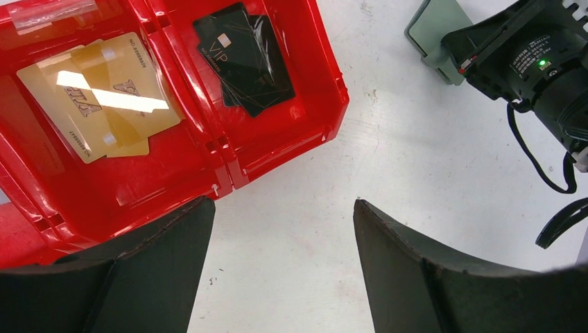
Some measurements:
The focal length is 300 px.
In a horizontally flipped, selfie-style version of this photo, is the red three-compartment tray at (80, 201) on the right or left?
right

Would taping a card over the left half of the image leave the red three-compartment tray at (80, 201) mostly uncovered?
no

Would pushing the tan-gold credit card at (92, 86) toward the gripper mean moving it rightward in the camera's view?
yes

